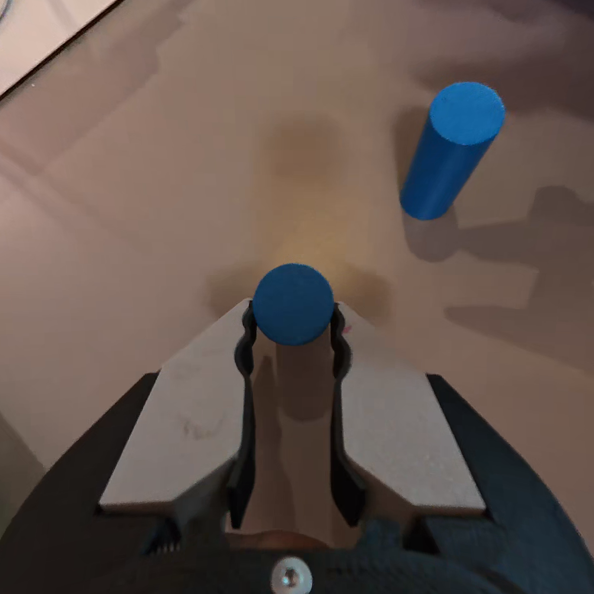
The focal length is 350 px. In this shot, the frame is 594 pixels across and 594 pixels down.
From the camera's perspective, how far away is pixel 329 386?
182mm

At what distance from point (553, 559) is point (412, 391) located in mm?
41

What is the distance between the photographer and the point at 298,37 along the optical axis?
0.810 ft

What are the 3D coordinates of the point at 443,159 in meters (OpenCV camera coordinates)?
(0.063, -0.057, 0.158)

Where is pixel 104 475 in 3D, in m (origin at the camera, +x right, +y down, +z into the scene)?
(-0.037, 0.035, 0.064)

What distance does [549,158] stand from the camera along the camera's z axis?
0.693 feet

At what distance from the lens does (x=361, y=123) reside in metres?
0.226

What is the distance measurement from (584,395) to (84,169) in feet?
1.029

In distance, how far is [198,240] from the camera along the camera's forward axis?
0.212 metres

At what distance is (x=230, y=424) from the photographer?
7.6cm

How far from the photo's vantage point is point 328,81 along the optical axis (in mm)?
236

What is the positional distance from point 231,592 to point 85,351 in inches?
7.47

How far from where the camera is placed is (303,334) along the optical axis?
123mm

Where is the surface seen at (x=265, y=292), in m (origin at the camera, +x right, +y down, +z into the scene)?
(-0.012, 0.000, 0.128)

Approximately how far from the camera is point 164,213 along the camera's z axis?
218 millimetres
